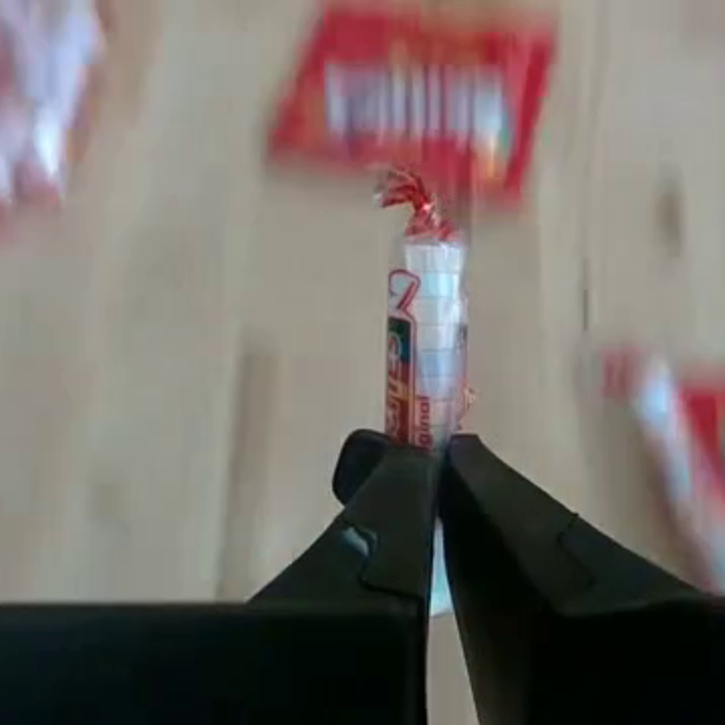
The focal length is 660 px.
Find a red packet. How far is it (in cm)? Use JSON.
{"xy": [417, 91], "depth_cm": 21.8}
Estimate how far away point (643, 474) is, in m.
0.175
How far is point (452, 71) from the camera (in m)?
0.220
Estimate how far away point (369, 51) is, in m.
0.223
